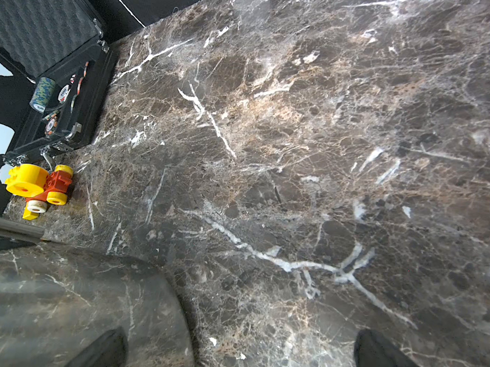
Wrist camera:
(1) In which lateral direction, left or right, does the yellow-and-red toy sit relative to the gripper?
Solution: The answer is left.
(2) How far is the yellow-and-red toy from me, looking through this camera?
Solution: I'd say 38.7 cm.
